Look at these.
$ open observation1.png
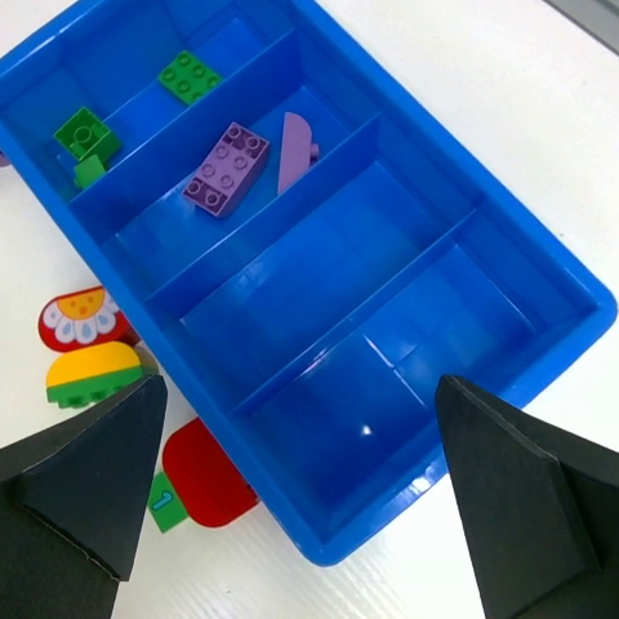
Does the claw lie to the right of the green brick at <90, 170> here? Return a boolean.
True
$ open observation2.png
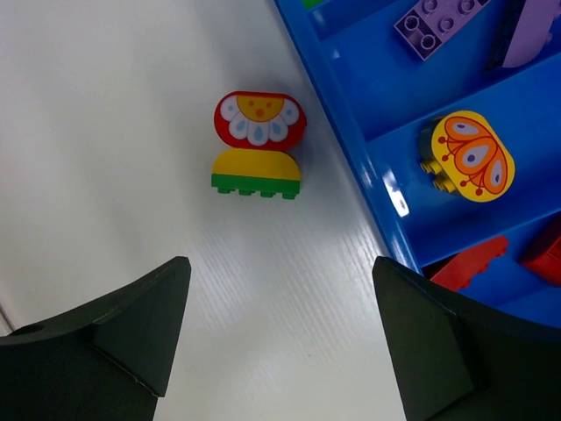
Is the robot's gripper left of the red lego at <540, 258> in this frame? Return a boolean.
True
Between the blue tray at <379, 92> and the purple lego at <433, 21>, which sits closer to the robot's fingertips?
blue tray
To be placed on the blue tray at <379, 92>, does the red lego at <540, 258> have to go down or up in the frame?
up
